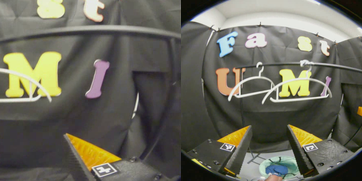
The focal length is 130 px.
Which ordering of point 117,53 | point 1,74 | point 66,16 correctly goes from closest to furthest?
point 1,74 → point 66,16 → point 117,53

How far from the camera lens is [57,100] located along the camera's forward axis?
0.79m

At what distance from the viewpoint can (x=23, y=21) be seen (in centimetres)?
63.8

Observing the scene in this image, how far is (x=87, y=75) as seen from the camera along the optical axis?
864 millimetres

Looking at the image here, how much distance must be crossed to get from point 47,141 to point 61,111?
0.853 ft

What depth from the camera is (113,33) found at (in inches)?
7.23

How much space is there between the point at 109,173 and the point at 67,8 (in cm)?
100.0

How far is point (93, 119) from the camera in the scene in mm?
949

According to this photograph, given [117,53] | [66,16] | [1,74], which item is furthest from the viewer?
[117,53]

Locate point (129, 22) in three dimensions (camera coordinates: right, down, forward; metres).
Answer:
(0.417, -0.620, 0.971)

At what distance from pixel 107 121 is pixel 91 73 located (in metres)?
0.44

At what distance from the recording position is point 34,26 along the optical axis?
2.221 ft

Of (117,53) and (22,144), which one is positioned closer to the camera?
(22,144)

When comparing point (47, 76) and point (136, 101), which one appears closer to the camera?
point (47, 76)

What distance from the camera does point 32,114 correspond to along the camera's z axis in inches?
28.57

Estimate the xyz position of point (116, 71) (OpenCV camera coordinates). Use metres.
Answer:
(0.205, -0.151, 0.984)

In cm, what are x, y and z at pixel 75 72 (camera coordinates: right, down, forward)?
(-9.5, -13.0, 82.8)

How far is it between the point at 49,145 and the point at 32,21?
0.97 meters

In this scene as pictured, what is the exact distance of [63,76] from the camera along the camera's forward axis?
0.79 metres

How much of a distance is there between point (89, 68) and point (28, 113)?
0.51m

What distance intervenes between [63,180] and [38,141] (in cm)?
60.1

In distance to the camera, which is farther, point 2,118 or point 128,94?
point 128,94

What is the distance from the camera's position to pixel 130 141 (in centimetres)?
105.6
